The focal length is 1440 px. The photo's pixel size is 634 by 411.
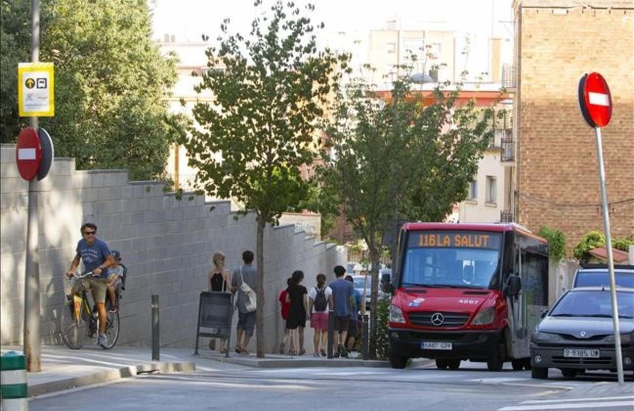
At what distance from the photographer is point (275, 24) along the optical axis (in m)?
23.9

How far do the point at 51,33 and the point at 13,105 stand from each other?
35.4 ft

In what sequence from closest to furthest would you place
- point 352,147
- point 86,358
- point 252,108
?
1. point 86,358
2. point 252,108
3. point 352,147

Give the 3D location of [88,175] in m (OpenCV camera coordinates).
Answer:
(-3.38, -0.44, 21.39)

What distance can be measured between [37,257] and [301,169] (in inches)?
1345

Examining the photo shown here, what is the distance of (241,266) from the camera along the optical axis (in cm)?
2556

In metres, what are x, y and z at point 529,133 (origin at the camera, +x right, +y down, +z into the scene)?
(8.34, -2.82, 56.78)

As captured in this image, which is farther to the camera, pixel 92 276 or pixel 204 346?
pixel 204 346

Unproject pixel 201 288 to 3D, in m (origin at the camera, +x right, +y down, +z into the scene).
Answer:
(-2.13, 1.52, 26.69)

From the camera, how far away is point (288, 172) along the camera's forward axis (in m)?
24.1

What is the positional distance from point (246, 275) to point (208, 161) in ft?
6.85

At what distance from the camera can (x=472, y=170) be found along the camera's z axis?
37.1m

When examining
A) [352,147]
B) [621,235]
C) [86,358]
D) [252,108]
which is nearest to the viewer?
[86,358]

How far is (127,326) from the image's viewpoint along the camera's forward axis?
22.7 metres

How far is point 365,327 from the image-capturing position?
26891mm

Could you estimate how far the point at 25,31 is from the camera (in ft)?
75.0

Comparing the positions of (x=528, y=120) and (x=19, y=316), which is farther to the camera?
(x=528, y=120)

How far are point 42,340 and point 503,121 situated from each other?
45.6 meters

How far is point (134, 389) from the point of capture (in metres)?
15.7

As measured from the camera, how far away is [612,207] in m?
56.6

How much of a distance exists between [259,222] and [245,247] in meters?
5.26

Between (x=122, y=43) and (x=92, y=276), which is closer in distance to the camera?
(x=92, y=276)

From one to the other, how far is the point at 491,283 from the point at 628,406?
10400mm
